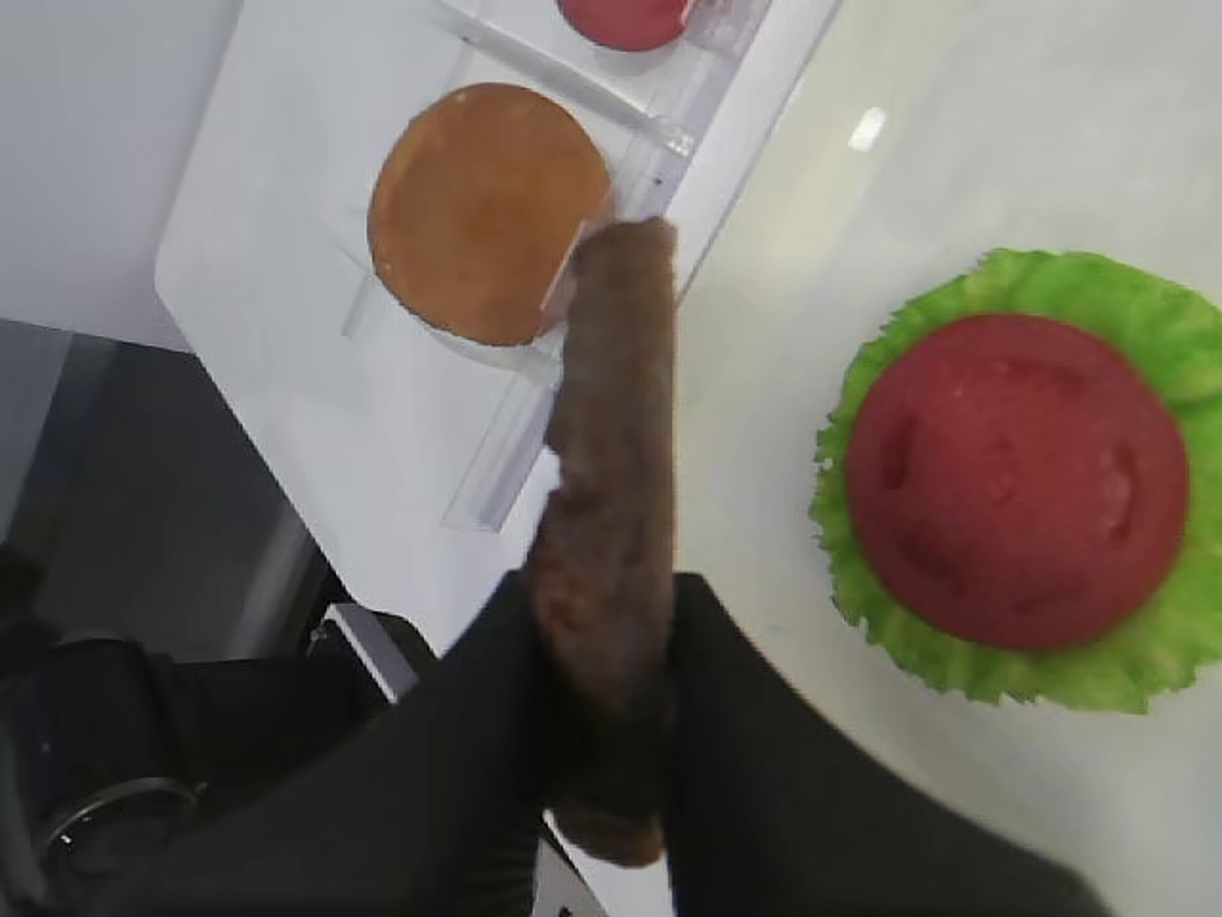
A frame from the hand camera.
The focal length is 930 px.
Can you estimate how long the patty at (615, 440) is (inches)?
around 2.9 inches
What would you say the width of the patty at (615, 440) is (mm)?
around 16 millimetres
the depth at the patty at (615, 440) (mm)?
around 102 millimetres
